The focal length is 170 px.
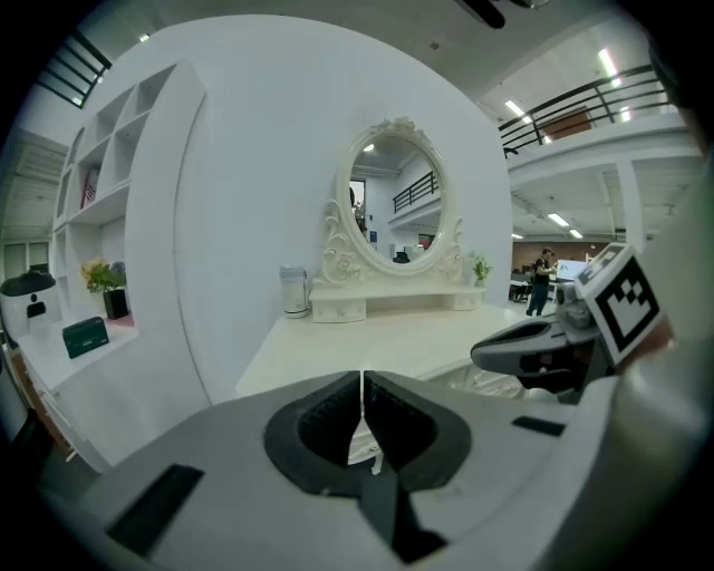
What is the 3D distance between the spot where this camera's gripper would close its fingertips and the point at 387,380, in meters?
0.02

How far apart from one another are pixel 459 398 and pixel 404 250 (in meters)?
0.71

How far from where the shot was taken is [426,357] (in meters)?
0.34

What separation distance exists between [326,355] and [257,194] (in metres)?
0.64

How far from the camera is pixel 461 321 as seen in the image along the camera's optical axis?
53.7 centimetres

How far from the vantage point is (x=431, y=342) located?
15.76 inches

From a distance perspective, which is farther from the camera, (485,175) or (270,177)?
(485,175)

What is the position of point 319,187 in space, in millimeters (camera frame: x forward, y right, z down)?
(601, -149, -390)

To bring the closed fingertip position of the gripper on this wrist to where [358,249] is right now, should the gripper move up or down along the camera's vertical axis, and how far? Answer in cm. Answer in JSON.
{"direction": "up", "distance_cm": 19.3}

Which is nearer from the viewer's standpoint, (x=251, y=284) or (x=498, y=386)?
(x=498, y=386)

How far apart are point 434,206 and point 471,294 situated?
44.1 cm

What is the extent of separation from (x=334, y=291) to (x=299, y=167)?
1.694 feet

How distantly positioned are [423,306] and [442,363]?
0.40m

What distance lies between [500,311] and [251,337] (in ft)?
3.62

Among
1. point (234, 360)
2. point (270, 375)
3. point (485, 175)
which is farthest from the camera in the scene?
point (485, 175)

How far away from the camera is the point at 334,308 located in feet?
1.71

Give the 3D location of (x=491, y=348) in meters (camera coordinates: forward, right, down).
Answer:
(0.141, 0.140, 0.065)

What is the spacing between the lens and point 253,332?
63.5 cm

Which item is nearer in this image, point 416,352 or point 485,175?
point 416,352

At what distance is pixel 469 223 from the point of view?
0.77m

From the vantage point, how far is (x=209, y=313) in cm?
58.2

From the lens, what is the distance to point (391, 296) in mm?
559

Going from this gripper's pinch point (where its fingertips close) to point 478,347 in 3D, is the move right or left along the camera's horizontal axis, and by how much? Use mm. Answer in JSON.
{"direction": "right", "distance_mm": 129}

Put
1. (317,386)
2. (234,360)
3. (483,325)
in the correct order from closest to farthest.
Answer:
(317,386) → (483,325) → (234,360)

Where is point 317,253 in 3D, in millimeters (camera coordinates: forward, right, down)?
(644, -157, -128)

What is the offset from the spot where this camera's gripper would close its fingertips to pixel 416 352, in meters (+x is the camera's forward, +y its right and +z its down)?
(0.246, 0.128, 0.100)

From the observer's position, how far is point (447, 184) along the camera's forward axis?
2.192 ft
